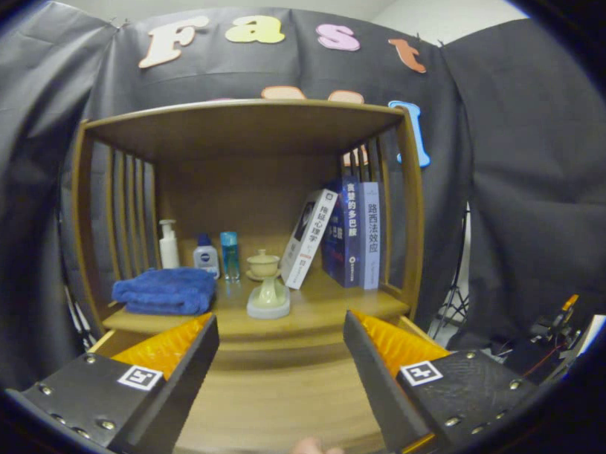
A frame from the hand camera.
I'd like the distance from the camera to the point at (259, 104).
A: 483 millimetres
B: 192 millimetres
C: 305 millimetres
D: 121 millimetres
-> C: 305 millimetres
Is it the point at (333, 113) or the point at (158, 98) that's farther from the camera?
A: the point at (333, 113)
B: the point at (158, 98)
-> B: the point at (158, 98)
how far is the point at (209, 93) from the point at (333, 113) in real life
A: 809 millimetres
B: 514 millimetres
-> B: 514 millimetres
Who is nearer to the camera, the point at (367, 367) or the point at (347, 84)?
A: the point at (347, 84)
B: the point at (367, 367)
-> B: the point at (367, 367)
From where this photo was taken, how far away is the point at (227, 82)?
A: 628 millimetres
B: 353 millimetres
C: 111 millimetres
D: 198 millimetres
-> A: 628 millimetres
